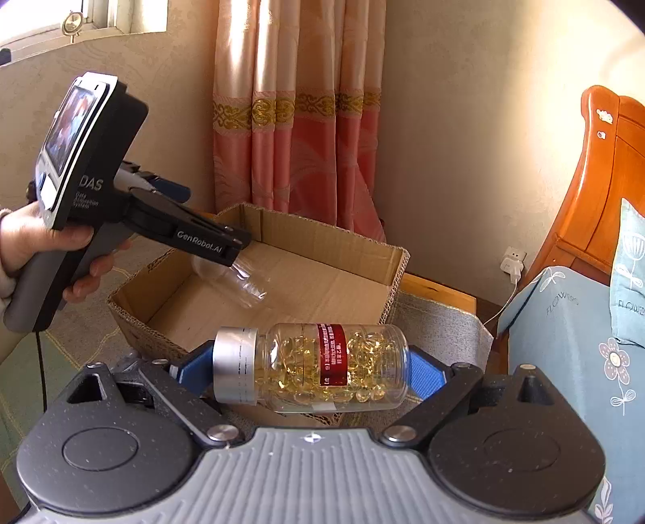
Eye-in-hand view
Depth reading at the jar at (294, 368)? 116 mm
How far back from the lens is the box? 413 mm
What gripper opening do I need for the jar at (294, 368)? 38 mm
